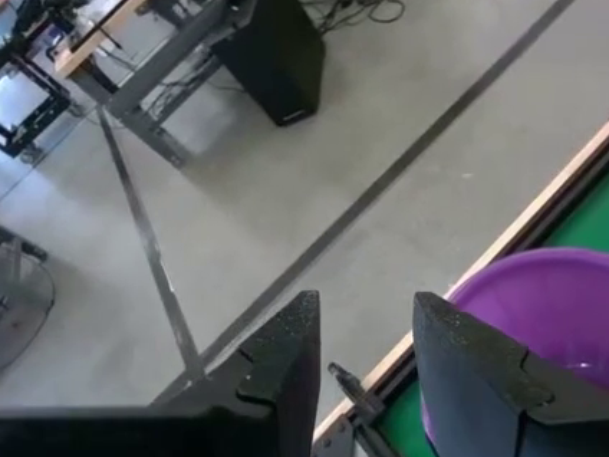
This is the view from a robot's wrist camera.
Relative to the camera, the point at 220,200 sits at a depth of 2.47 metres.
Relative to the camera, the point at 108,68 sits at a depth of 2.95 metres.
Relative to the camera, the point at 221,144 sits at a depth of 2.79 metres.
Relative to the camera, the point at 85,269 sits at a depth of 2.90 metres.
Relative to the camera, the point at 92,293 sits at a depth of 2.69 metres.
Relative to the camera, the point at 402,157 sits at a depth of 1.87 metres.
